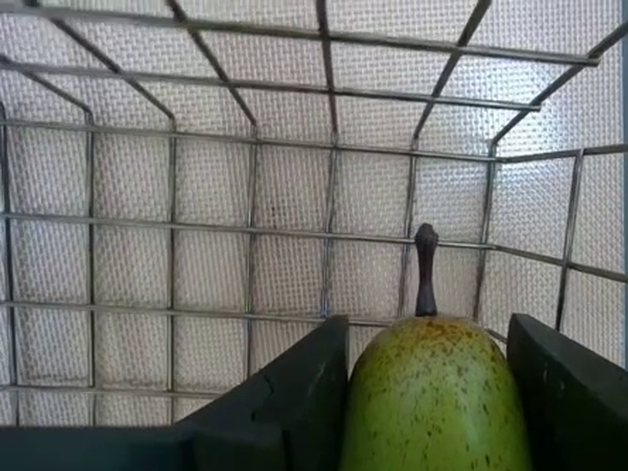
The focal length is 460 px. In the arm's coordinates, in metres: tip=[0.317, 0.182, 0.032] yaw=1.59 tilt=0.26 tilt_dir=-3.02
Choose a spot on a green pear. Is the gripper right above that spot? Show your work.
Green pear: pixel (433, 417)
Where the gripper would land: (423, 334)
Gap right in the image ≈ 0.000 m
Gap up in the image ≈ -0.006 m
Image right, in the arm's axes = (cos(yaw), sin(yaw)) = (cos(1.59), sin(1.59)) = (-0.019, 1.000)
Image up, in the arm's axes = (-sin(yaw), cos(yaw)) = (-1.000, -0.019)
Move = gap right · image right + gap up · image up = 0.000 · (-0.019, 1.000) + (-0.006) · (-1.000, -0.019) = (0.006, 0.000) m
New position = tip + move = (0.317, 0.182) + (0.006, 0.000) = (0.323, 0.182) m
Length of the move = √(0.006² + 0.000²) = 0.006 m
Lined up (within 0.02 m)? 0.006 < 0.02, so yes
